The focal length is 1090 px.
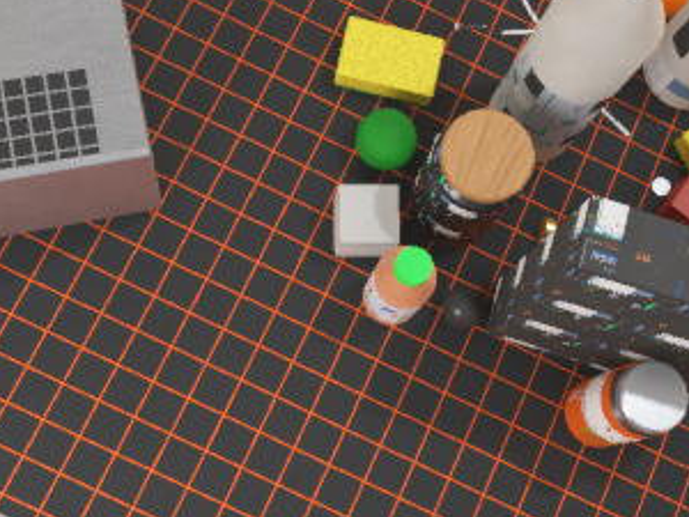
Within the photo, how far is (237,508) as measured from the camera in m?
0.944

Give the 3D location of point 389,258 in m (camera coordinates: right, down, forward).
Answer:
(0.037, 0.000, 0.902)

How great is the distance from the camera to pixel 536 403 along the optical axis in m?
0.992

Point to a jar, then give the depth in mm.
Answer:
[471, 178], 872 mm

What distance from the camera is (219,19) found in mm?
1047

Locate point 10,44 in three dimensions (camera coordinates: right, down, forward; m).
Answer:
(-0.304, -0.195, 1.007)

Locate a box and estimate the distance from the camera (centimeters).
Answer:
(671, 299), 74.5 centimeters

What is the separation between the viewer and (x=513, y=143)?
88.3 centimetres

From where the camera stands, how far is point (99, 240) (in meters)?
0.986

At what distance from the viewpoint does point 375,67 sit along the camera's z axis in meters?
1.015

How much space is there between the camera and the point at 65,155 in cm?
98.7

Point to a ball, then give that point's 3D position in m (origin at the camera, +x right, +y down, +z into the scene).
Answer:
(462, 306), at (0.105, 0.043, 0.965)

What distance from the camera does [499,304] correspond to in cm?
97.4
